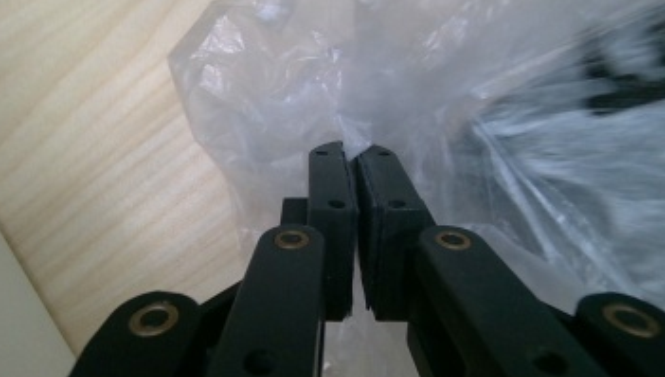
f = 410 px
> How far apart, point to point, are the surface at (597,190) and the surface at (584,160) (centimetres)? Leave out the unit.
1.0
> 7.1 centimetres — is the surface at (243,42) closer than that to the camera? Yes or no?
no
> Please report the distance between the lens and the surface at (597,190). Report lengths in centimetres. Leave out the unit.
12.4
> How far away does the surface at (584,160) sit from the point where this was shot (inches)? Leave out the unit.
5.0
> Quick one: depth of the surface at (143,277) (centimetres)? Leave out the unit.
12.9
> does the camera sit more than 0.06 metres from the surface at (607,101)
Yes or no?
yes
